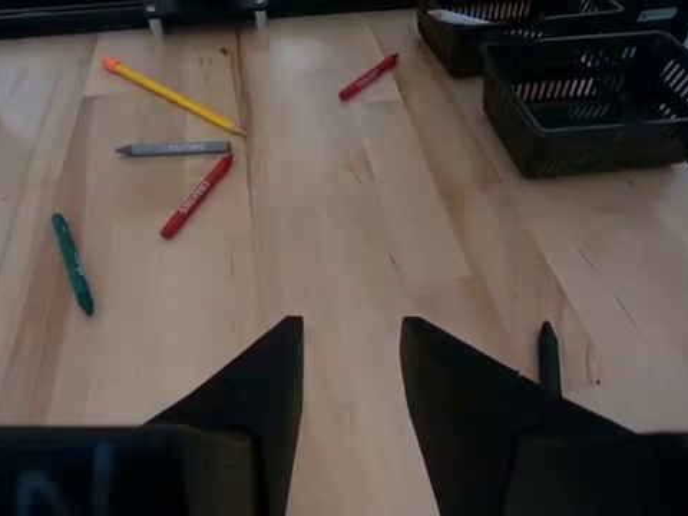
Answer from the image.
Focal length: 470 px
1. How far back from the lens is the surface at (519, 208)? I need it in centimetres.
33.2 cm
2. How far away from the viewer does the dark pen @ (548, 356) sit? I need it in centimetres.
25.6 cm
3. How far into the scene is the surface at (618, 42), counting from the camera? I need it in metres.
0.381 m
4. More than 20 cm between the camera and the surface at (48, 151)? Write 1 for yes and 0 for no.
1
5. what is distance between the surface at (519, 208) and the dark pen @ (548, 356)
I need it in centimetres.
11.7 cm
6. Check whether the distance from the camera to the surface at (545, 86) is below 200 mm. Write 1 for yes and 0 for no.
0
